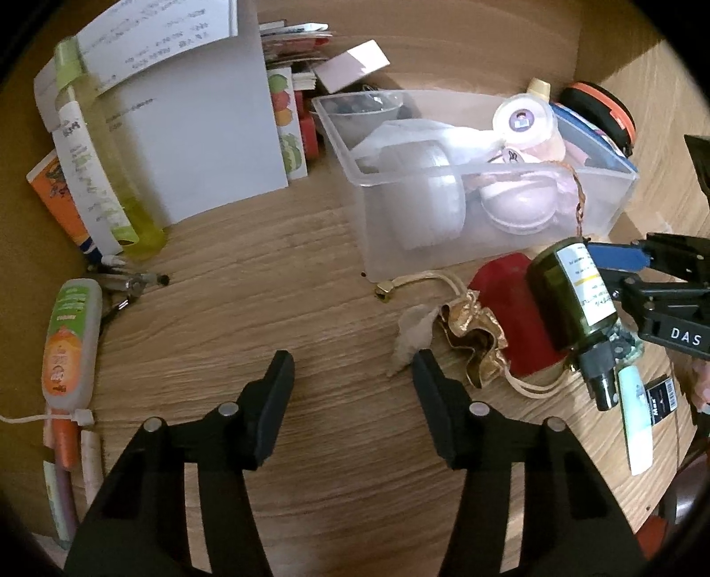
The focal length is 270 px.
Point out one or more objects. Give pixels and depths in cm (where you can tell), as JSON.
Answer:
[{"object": "yellow-green bottle", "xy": [111, 177]}, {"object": "orange tube", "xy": [66, 346]}, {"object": "gold pouch", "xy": [470, 337], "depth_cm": 12.6}, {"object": "red pouch", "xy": [514, 320], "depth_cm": 11.9}, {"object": "orange-rimmed case", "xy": [603, 116]}]

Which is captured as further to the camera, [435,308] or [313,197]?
[313,197]

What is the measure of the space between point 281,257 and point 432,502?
167mm

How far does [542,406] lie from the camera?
107 mm

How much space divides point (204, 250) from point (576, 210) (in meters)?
0.287

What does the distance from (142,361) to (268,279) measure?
0.341 feet

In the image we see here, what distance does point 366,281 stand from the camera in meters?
0.162

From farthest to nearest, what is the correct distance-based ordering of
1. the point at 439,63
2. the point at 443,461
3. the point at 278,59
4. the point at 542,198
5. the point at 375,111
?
1. the point at 439,63
2. the point at 375,111
3. the point at 278,59
4. the point at 542,198
5. the point at 443,461

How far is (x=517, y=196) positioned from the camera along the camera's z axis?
126 millimetres

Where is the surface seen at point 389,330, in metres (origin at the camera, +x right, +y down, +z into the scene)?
(0.018, 0.023, 0.142)

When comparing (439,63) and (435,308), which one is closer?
(435,308)

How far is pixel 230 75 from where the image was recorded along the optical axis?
140mm

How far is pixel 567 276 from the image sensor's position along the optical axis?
0.346ft

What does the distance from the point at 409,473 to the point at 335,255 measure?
134 mm

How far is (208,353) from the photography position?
13.6cm

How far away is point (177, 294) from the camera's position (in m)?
0.163

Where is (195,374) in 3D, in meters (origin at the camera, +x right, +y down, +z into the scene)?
(-0.089, 0.049, 0.128)

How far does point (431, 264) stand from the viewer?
0.160m
